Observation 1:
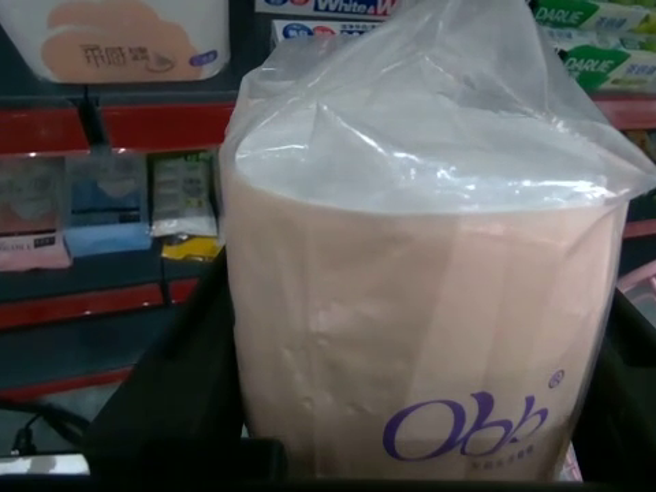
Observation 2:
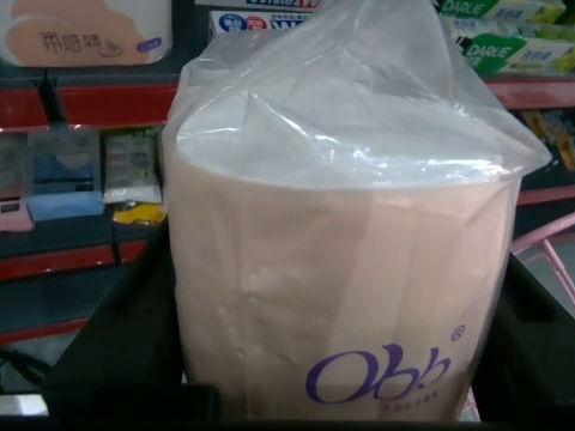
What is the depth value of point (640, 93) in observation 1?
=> 50.2 cm
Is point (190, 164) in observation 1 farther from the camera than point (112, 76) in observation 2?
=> Yes
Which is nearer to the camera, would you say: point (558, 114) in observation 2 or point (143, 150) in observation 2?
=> Point (143, 150) in observation 2
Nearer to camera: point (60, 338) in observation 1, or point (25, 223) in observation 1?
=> Point (25, 223) in observation 1
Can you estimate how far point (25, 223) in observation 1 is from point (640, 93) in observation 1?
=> 85.9 cm
